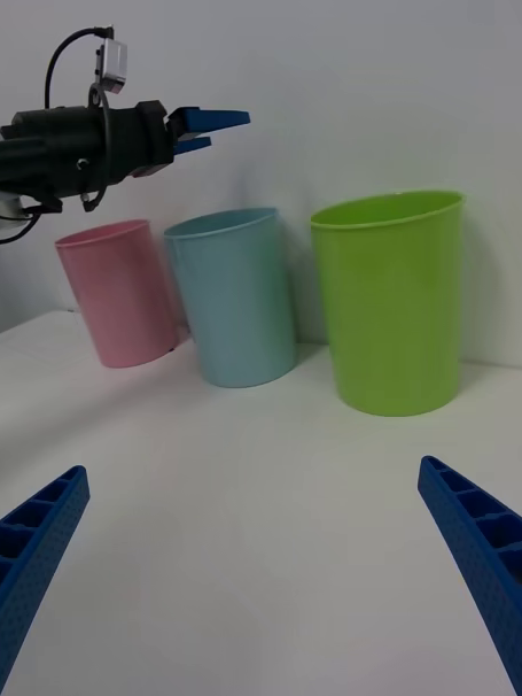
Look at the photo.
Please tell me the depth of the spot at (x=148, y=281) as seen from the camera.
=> Approx. 72.3 cm.
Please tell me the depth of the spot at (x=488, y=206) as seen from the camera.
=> Approx. 46.7 cm.
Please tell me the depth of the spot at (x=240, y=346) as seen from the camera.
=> Approx. 58.4 cm.
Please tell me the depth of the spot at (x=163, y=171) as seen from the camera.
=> Approx. 70.7 cm.
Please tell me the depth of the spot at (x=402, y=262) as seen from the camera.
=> Approx. 39.8 cm.
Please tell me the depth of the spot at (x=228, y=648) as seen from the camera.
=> Approx. 31.6 cm.
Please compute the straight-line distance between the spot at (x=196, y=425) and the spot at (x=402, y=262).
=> Approx. 31.0 cm.
